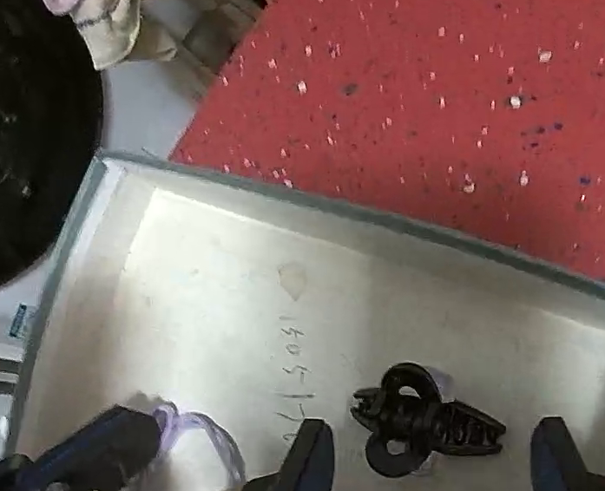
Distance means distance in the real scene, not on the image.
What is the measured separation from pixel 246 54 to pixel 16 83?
0.629 metres

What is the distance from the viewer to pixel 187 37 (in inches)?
37.42

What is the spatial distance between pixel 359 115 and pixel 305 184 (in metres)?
0.031

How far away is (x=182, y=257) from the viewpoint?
8.07 inches

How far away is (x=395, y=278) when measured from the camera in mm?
156

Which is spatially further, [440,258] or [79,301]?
[79,301]

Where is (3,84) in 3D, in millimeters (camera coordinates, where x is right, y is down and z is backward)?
(-449, -238, -671)

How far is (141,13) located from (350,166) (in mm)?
457

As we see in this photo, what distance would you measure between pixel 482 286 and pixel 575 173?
0.152ft

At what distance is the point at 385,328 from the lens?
15.3cm

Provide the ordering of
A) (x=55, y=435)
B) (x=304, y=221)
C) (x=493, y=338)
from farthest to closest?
1. (x=55, y=435)
2. (x=304, y=221)
3. (x=493, y=338)

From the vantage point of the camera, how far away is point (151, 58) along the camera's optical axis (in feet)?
2.040

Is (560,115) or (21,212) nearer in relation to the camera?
(560,115)

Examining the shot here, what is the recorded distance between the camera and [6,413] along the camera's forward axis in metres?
0.860

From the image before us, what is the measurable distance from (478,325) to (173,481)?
0.120 meters

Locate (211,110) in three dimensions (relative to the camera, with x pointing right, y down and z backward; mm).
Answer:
(-42, -59, -230)

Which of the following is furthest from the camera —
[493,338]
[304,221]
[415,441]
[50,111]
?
[50,111]

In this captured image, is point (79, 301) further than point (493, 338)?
Yes

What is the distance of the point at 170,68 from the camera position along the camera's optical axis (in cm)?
88.7

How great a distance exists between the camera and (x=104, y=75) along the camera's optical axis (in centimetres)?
79.0

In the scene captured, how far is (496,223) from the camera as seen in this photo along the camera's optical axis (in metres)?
0.150

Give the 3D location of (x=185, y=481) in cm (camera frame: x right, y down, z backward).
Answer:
(-4.5, 8.1, -17.3)

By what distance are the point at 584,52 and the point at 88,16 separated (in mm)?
501
